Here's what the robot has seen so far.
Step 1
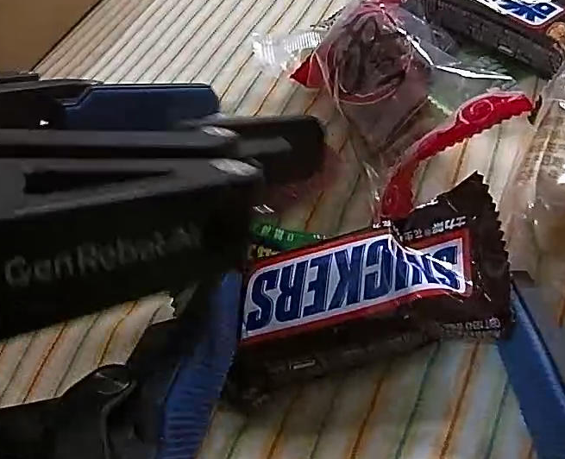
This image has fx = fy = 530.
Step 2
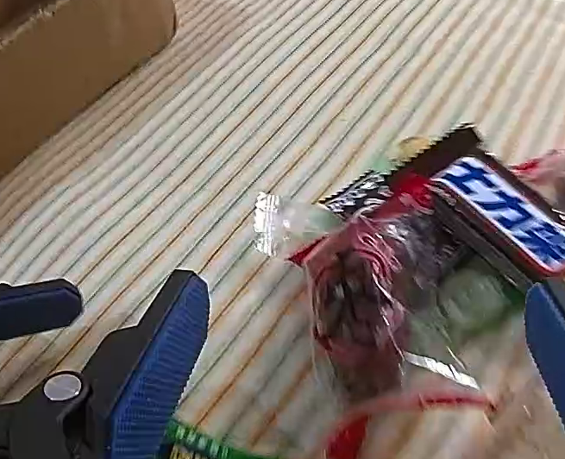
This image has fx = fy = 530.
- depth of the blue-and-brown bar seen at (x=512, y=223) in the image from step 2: 15.6cm
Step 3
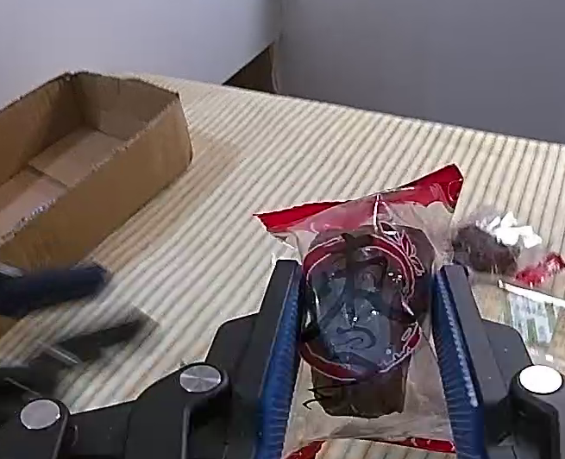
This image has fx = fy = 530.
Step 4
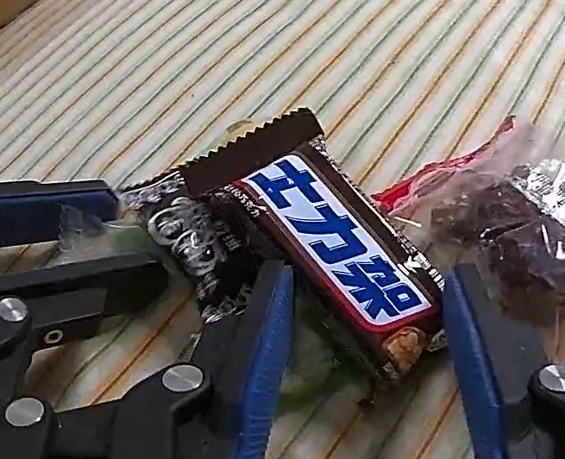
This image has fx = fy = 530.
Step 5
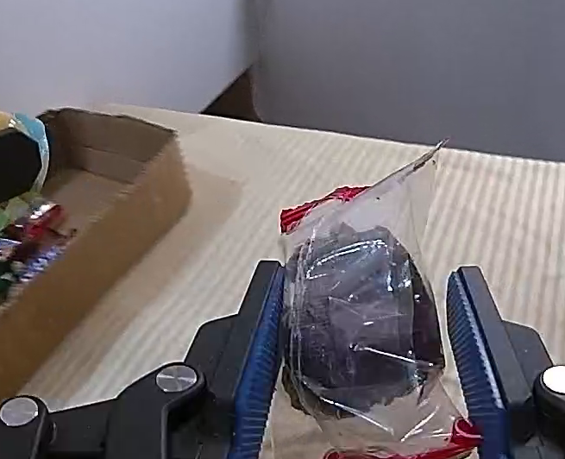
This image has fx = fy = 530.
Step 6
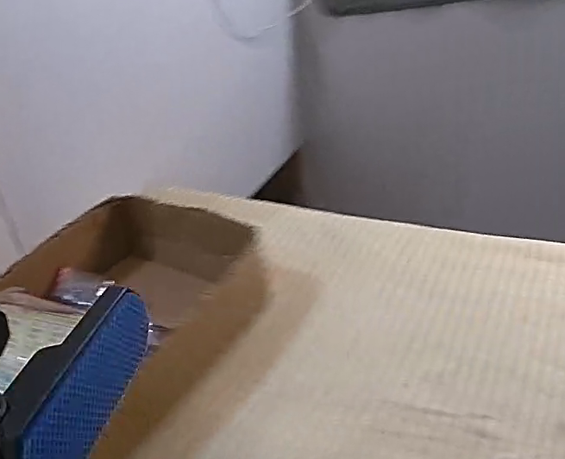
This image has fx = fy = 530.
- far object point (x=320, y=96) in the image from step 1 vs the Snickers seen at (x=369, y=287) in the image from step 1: point (x=320, y=96) in the image from step 1
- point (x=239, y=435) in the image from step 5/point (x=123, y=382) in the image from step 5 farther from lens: point (x=123, y=382) in the image from step 5
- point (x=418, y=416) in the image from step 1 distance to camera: 11.1cm
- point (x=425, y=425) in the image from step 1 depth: 11.0cm
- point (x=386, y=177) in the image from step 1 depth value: 14.5cm
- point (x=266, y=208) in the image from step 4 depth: 12.9cm
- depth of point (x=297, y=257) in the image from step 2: 18.4cm
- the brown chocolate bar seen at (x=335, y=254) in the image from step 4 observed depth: 12.3cm
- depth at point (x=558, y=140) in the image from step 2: 19.7cm
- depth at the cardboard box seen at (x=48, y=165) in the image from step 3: 45.8cm
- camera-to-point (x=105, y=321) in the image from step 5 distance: 33.7cm
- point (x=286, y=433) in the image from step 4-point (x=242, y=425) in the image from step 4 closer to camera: point (x=242, y=425) in the image from step 4
